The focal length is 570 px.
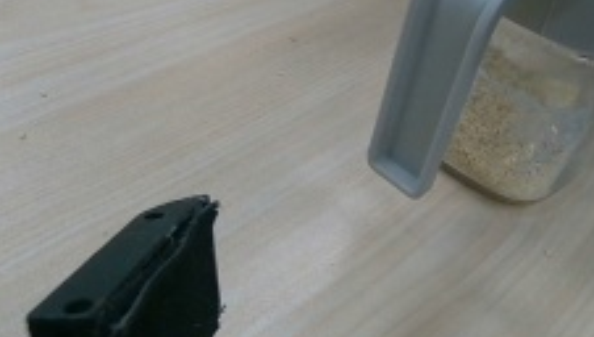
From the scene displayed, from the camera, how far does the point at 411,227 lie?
191 mm

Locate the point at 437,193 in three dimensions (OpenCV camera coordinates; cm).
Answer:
(5.1, 0.9, 20.2)

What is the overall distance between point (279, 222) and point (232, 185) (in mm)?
22

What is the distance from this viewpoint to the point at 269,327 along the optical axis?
164 millimetres

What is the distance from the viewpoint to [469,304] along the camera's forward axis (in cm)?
17.2

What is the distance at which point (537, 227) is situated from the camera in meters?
0.194

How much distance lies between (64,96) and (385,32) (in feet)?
0.455

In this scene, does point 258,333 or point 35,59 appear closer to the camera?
point 258,333

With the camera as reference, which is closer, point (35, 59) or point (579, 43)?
point (579, 43)

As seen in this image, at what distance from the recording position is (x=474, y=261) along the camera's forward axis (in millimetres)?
183

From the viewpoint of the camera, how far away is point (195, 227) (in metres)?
0.090

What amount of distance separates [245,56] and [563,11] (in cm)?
13.9

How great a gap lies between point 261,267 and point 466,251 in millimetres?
68

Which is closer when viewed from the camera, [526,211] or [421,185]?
[421,185]

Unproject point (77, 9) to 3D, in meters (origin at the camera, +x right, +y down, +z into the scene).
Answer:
(-0.091, -0.067, 0.259)

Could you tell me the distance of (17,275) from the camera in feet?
0.560

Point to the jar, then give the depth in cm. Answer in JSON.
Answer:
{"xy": [526, 119], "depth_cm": 17.2}

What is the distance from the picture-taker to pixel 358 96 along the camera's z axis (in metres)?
0.236
